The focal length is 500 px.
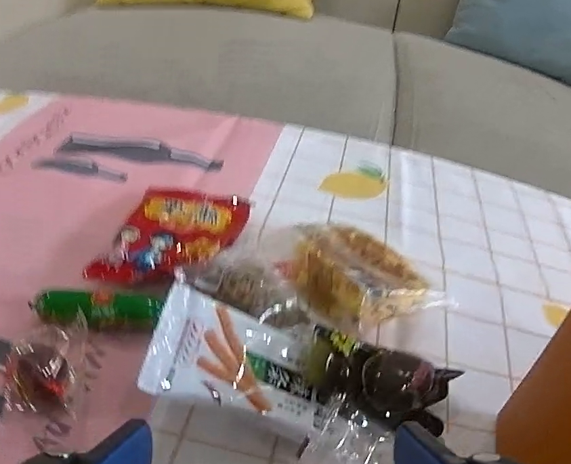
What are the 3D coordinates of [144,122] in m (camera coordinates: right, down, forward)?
(-0.152, -0.122, 0.532)

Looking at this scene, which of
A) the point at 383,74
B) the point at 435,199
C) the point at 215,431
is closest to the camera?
the point at 215,431

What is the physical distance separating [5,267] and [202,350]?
0.616 ft

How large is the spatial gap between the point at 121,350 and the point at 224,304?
69 mm

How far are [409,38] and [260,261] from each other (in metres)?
0.830

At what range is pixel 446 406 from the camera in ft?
0.927

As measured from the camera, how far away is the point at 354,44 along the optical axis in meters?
0.860

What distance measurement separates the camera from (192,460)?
236mm

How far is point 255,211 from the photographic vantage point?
1.372ft

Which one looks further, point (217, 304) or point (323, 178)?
point (323, 178)

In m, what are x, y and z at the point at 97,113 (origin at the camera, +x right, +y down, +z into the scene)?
(-0.213, -0.141, 0.547)

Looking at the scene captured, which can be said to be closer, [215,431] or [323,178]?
[215,431]

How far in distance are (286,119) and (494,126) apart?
0.292 meters

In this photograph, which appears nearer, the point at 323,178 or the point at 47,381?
the point at 47,381

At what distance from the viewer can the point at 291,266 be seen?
330mm

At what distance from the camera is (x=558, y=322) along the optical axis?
35.9cm

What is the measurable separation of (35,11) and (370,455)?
1.082 metres

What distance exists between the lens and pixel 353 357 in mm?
265

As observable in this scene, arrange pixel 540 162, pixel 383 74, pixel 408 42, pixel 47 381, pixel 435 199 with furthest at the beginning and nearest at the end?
pixel 408 42, pixel 383 74, pixel 540 162, pixel 435 199, pixel 47 381

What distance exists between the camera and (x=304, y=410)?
0.242 m

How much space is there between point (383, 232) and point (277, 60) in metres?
0.407

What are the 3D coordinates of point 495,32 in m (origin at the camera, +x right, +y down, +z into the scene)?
(0.440, -0.438, 0.958)

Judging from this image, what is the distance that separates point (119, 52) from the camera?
2.323 ft
